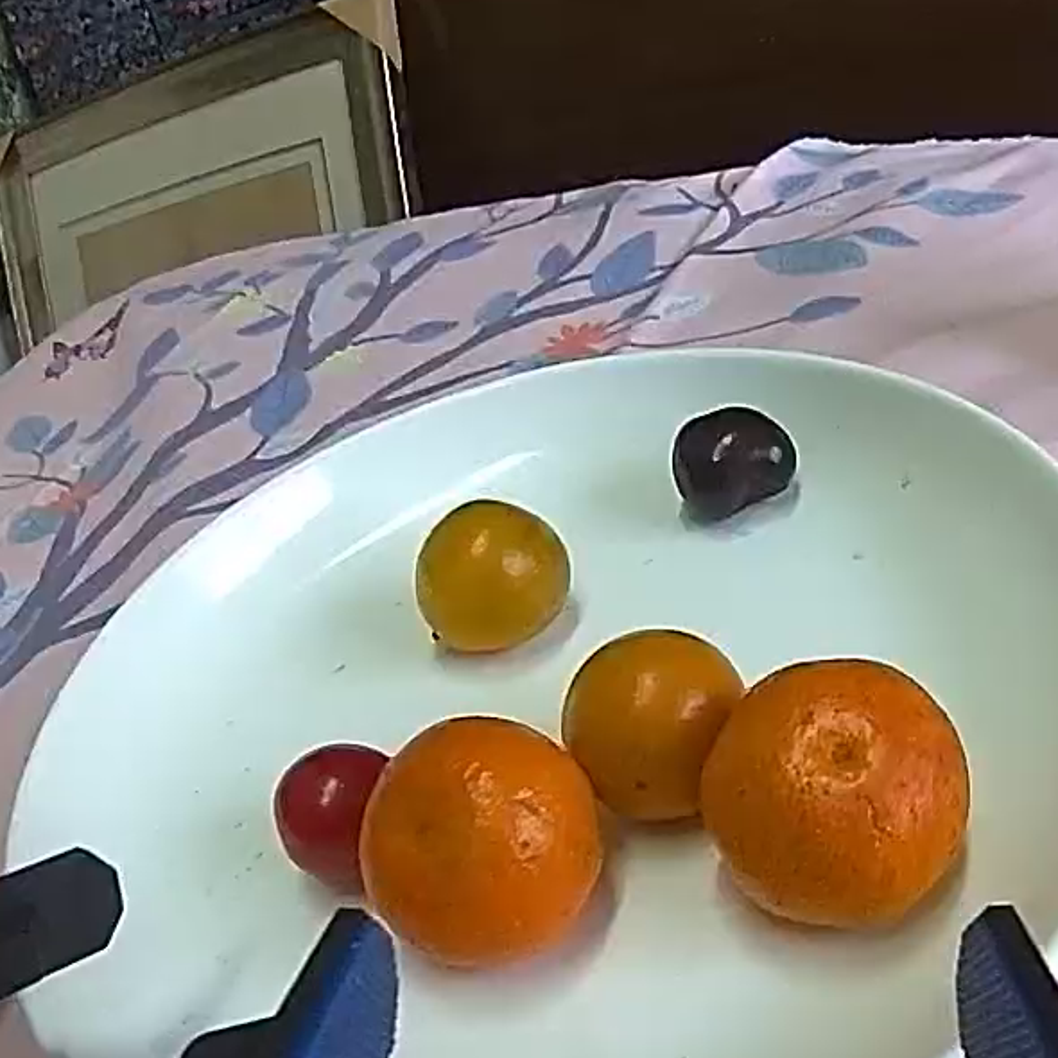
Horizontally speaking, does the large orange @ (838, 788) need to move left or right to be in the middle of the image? left
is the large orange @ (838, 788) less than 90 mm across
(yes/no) yes
